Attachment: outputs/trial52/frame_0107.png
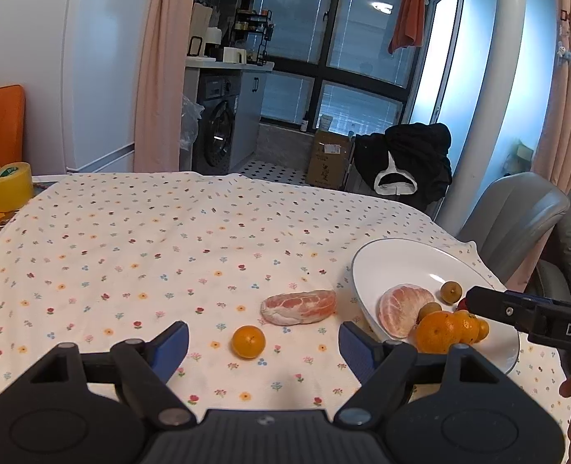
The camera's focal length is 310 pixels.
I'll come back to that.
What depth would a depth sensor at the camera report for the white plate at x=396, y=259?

about 34.4cm

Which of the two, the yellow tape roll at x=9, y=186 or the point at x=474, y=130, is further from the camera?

the point at x=474, y=130

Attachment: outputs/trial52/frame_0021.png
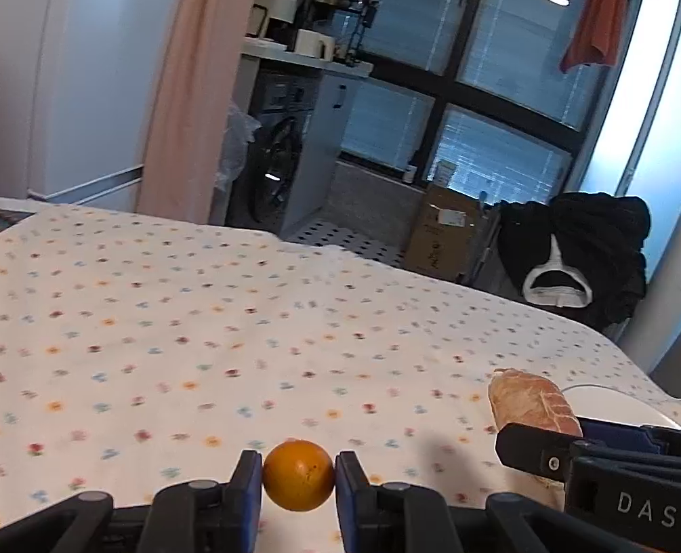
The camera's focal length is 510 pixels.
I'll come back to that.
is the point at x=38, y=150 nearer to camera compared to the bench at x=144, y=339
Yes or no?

no

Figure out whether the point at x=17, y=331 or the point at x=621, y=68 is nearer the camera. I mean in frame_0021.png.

the point at x=17, y=331

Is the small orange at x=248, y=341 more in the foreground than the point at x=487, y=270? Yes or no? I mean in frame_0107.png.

yes

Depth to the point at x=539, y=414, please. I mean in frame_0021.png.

about 21.1cm

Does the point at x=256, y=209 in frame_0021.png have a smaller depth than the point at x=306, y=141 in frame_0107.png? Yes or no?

yes

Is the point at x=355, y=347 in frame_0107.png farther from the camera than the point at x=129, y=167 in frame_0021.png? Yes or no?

no

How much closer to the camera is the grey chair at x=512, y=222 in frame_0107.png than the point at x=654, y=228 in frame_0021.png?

42.4cm

